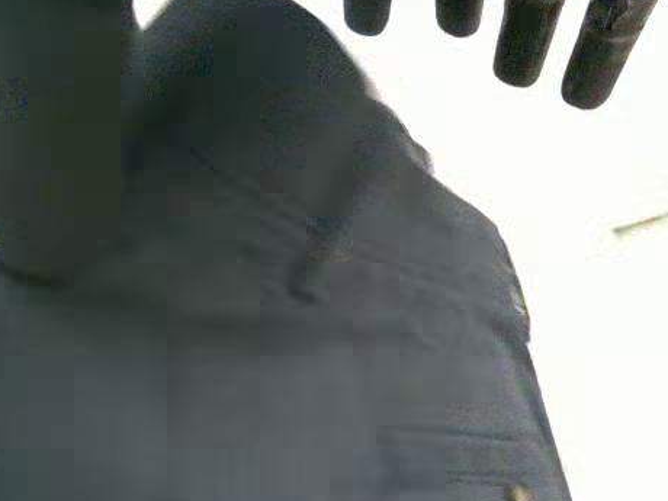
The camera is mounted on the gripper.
Give me the range from the camera to the spot at pixel (620,311). A rough figure will do. Around 75 centimetres.
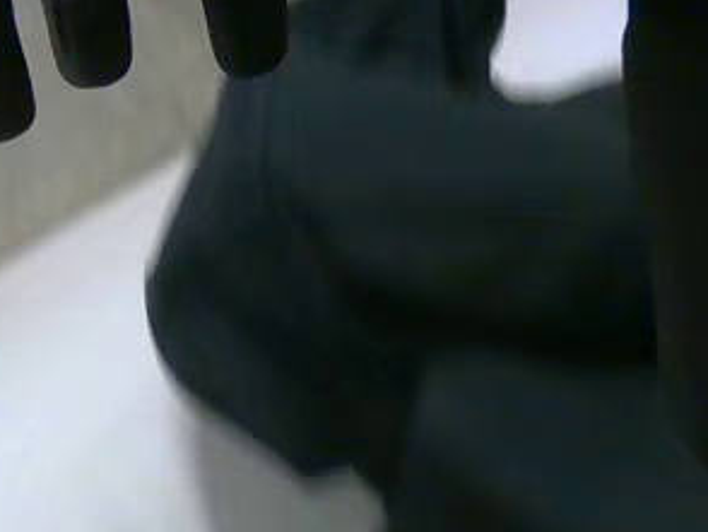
Give me the range from the camera to the spot at pixel (184,18). A rough figure will do. Around 75 centimetres.
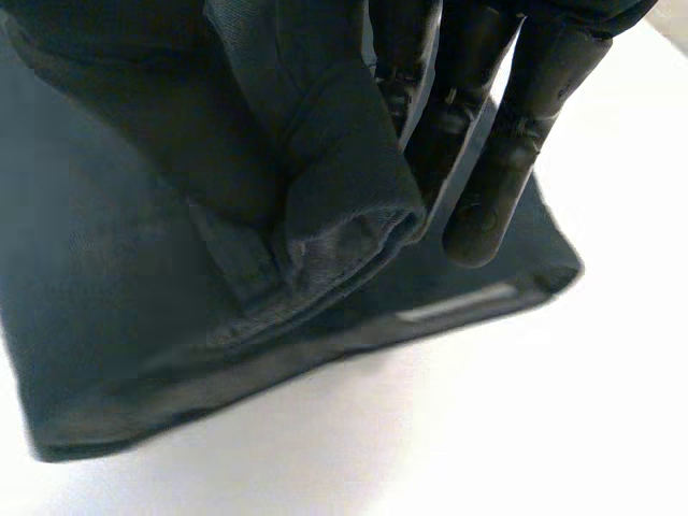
Give me the range from the camera to the spot at pixel (607,341). A rough figure will do. Around 24 centimetres.
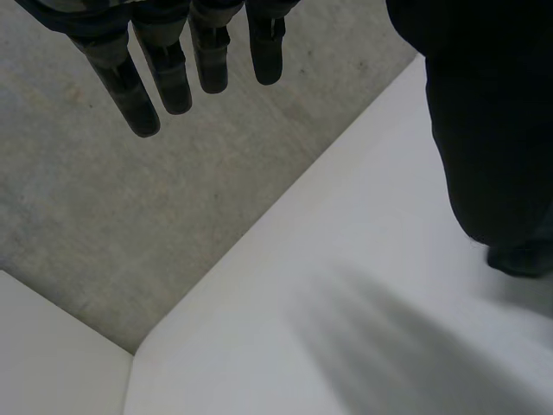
Give me the range from the camera to the spot at pixel (359,253). A rough figure will do. Around 39 centimetres.
